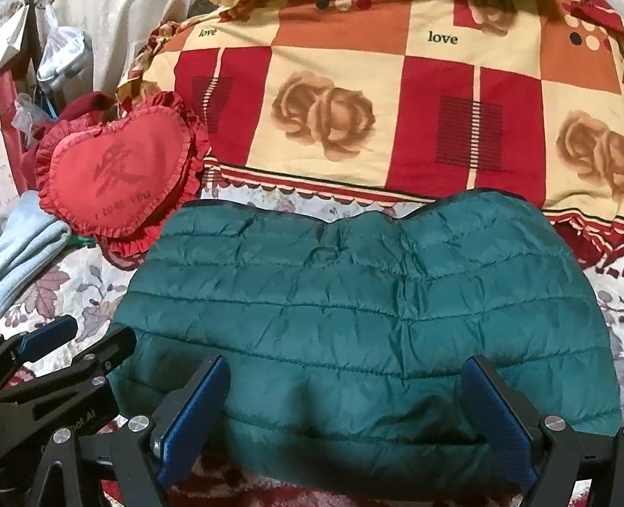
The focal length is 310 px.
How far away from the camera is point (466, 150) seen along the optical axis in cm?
45.6

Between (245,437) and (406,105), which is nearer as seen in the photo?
(245,437)

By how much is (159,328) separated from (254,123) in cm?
46.5

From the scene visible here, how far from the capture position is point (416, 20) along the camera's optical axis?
1.414ft

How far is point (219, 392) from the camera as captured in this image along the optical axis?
10.4 cm

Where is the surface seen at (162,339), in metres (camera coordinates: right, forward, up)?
(-0.126, 0.229, -0.069)

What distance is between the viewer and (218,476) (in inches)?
7.96

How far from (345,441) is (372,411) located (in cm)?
2.4

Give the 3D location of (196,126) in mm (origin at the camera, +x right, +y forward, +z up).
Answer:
(-275, 644, 298)

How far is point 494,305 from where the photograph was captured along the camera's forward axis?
181 millimetres

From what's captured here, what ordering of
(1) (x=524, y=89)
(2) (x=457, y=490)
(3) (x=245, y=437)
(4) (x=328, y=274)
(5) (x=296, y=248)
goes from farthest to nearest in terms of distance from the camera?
(1) (x=524, y=89) → (5) (x=296, y=248) → (4) (x=328, y=274) → (3) (x=245, y=437) → (2) (x=457, y=490)

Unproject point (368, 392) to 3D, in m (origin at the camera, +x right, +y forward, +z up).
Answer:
(0.032, 0.163, -0.080)

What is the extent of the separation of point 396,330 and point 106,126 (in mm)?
762

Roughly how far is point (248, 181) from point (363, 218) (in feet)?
1.136

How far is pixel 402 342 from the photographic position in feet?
0.605

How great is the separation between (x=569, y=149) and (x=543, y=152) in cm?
5.6

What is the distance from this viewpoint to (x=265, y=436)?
0.162 meters

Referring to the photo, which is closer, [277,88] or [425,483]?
[425,483]

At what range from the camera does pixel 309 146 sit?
0.544 meters

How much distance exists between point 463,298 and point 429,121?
0.395 m

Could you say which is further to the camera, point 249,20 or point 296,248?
point 249,20

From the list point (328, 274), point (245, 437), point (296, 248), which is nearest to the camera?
point (245, 437)

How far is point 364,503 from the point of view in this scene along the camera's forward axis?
166 mm
